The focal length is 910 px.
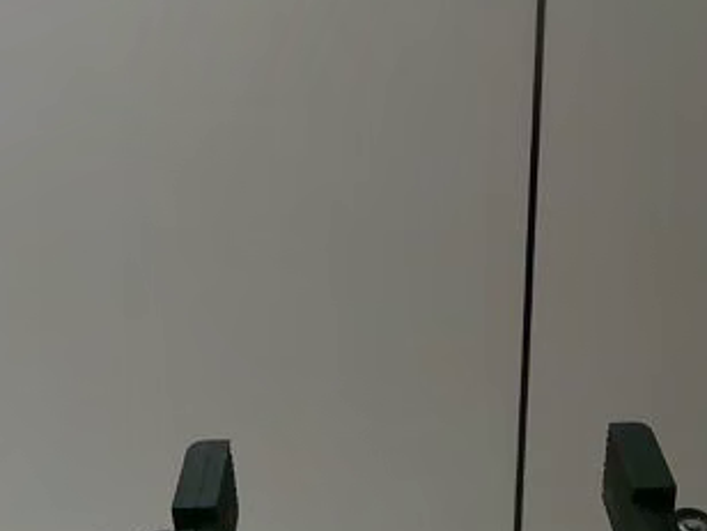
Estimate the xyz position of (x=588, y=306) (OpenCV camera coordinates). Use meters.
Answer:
(0.121, 0.021, 0.462)

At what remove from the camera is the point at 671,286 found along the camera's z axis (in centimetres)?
45.3

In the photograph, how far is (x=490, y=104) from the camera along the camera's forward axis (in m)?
0.438

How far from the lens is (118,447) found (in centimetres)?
51.6

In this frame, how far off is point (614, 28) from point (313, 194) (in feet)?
0.554

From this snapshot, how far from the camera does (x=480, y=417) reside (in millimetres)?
487

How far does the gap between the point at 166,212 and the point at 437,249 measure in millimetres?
141

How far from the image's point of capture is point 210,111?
0.455m

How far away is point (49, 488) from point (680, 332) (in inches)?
14.08

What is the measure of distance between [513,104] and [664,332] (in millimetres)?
141

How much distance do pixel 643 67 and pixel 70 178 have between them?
29.5 centimetres

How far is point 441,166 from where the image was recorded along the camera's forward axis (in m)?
0.449

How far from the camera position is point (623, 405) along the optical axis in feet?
1.558

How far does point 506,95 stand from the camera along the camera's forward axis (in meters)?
0.436

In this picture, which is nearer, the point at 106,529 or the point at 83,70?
the point at 83,70

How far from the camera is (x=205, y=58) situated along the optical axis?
44.7 cm

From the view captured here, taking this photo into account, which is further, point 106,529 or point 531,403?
point 106,529

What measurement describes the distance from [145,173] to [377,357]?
15.4 centimetres

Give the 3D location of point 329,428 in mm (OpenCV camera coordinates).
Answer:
(-12, 87, 499)

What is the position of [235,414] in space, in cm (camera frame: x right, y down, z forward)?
(-6.4, 8.0, 50.3)
